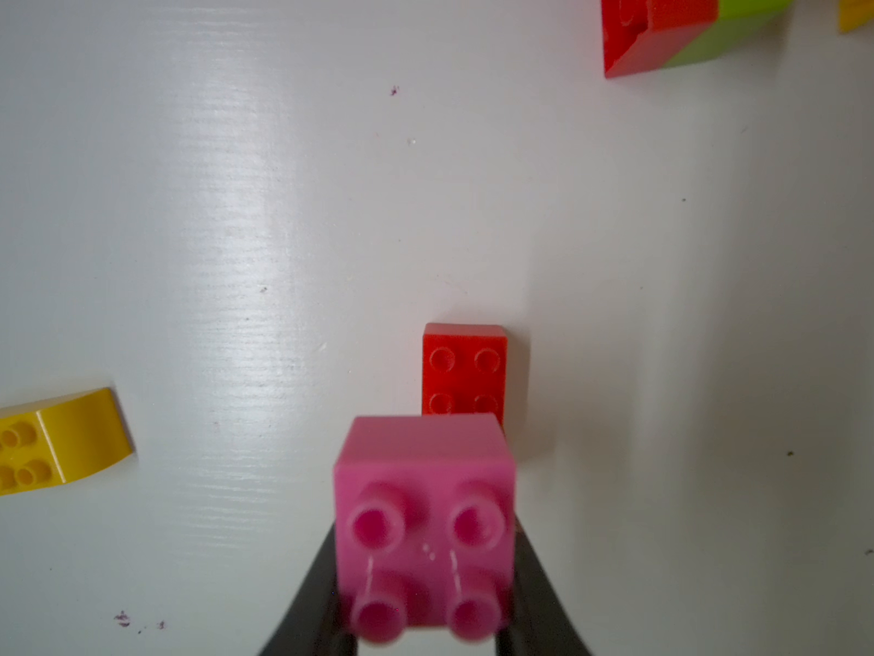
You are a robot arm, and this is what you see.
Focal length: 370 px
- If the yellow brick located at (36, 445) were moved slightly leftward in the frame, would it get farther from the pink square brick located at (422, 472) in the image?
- yes
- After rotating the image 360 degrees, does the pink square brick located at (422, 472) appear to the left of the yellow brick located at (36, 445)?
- no
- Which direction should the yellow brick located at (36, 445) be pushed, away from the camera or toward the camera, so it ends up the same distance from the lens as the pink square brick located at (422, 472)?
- toward the camera
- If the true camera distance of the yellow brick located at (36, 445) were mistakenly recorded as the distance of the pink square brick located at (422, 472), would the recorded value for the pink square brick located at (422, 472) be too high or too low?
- too high
